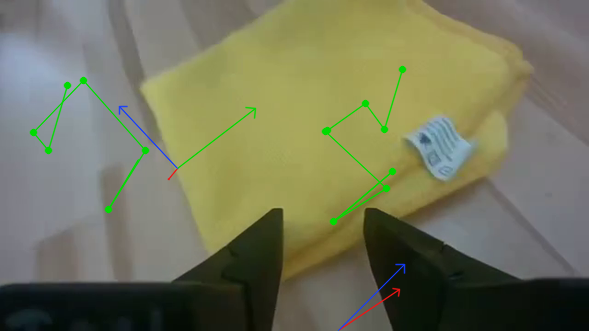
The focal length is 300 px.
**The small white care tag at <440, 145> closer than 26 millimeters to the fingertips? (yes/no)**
no

